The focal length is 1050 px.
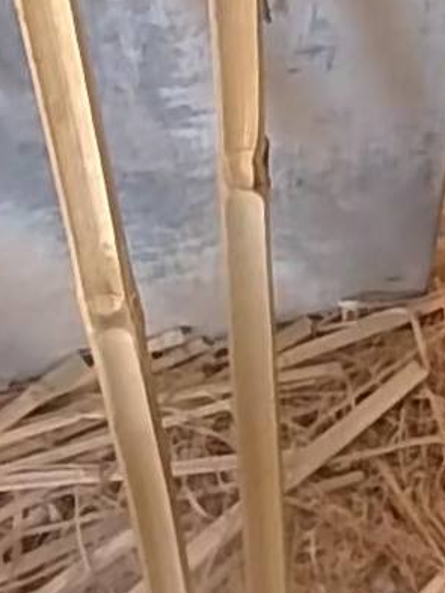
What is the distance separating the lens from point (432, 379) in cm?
110.9

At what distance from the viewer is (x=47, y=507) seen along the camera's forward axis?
3.512ft

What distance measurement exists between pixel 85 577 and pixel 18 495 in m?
0.115

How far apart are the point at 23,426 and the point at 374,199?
1.401 ft

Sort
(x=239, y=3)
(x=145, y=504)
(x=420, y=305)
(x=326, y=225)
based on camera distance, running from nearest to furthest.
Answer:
(x=239, y=3) → (x=145, y=504) → (x=326, y=225) → (x=420, y=305)

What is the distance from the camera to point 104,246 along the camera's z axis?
72.0 cm

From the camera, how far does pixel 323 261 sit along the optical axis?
3.621ft

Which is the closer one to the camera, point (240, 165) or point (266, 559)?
point (240, 165)

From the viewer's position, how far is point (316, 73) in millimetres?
883

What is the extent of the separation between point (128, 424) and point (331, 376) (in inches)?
15.26

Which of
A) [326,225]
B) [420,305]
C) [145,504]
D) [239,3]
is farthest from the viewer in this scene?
[420,305]

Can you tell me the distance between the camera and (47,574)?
1.029 metres

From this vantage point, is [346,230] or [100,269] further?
[346,230]

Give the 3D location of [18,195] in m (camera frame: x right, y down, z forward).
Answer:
(-0.181, -0.090, 0.926)

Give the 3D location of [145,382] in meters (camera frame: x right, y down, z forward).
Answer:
(-0.055, 0.061, 0.759)

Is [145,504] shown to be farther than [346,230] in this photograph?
No

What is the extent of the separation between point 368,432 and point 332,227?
0.708ft

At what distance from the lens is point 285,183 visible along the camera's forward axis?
3.236 ft

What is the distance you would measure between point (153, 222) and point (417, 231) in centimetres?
28.4

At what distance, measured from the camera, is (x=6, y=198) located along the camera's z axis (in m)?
0.924

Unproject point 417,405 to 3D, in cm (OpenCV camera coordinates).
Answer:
(20.3, 11.2, 109.7)

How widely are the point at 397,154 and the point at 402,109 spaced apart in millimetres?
59

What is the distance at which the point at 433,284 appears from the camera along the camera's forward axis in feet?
3.884
